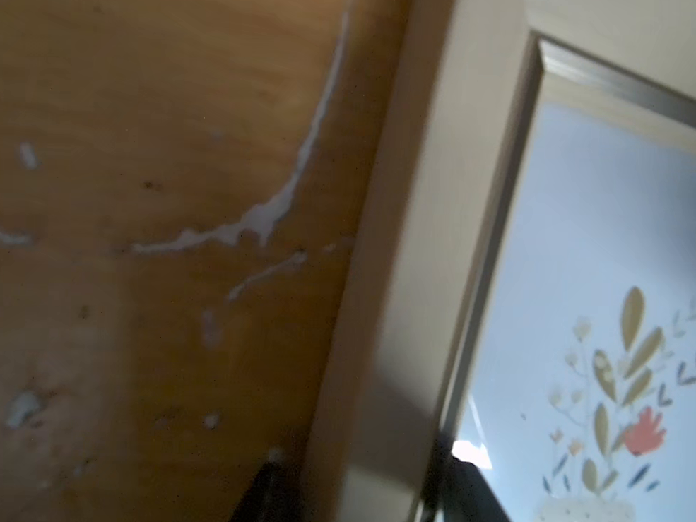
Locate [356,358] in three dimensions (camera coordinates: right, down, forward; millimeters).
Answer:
(2, 16, 86)

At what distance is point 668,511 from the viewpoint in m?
0.123

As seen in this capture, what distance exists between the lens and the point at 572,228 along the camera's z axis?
99 millimetres

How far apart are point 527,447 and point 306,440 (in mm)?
48

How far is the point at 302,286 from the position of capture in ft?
0.305

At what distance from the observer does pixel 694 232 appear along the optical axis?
10.7 centimetres

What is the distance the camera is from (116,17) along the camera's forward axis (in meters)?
0.076

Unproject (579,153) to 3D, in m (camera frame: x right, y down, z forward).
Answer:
(0.048, -0.021, 0.096)

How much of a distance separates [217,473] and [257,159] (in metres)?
0.058

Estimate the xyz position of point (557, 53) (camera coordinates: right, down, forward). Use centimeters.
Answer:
(3.8, -3.5, 8.2)

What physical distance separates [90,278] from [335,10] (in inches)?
2.49

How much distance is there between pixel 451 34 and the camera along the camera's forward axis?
0.074 metres

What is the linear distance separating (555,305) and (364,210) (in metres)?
0.046

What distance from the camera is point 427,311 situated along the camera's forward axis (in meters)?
0.083

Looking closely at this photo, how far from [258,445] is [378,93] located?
0.069 meters

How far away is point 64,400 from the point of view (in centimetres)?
8.7

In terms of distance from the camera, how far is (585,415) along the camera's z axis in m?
0.110

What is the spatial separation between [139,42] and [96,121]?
0.57 inches
